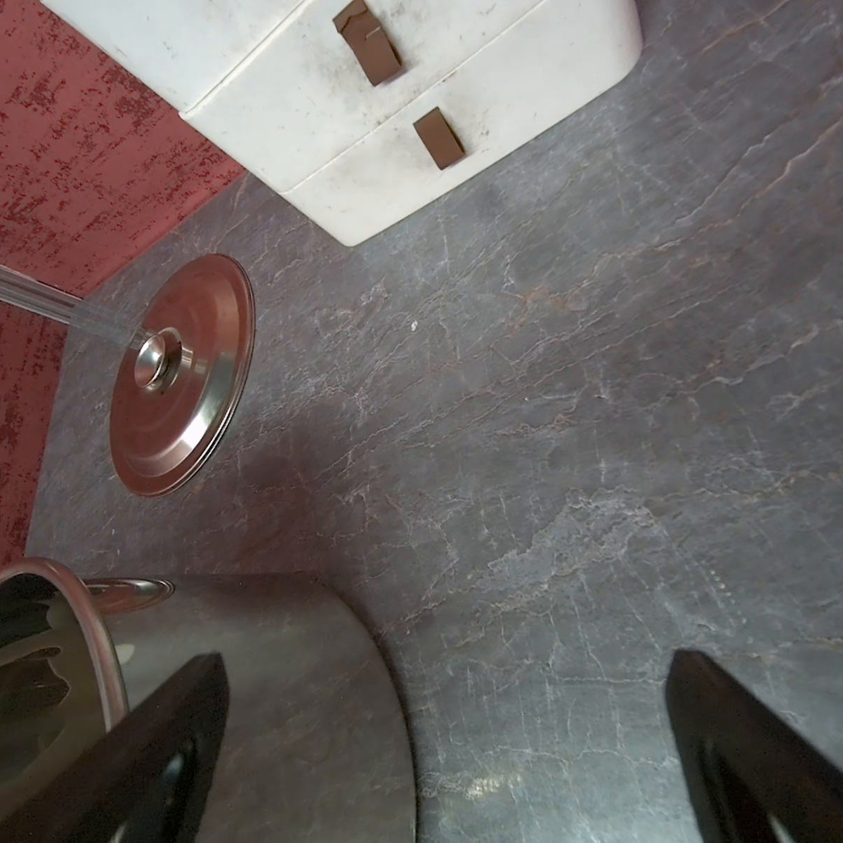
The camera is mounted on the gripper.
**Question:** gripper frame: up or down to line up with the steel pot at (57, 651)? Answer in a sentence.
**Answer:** Move the gripper down.

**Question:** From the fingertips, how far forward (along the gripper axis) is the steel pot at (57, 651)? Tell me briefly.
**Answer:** Something like 5.9in.

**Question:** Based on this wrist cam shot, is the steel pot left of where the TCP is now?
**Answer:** Yes.

